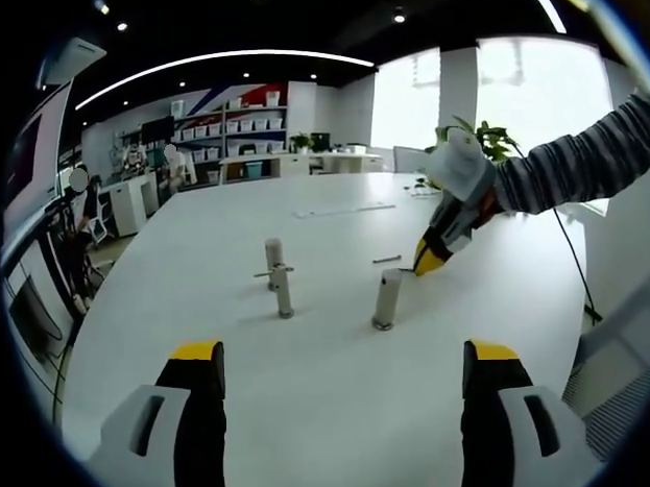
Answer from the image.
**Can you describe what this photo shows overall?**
A wide-angle view looks across a large white table in a bright office or workshop, with a few small cylindrical pieces standing on it. An arm in a striped sleeve reaches in from the right with a yellow-tipped gripper, and two more yellow-tipped jaws show at the bottom. Shelves of containers, plants and bright windows are in the background.

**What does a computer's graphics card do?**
It processes and produces the images shown on the screen.

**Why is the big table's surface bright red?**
It isn't red; the table is white.

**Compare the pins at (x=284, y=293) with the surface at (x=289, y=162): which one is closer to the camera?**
pins at (x=284, y=293)

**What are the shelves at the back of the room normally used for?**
They are used for storing things and keeping them organised.

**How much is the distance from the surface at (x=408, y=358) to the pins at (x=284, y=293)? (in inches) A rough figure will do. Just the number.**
5

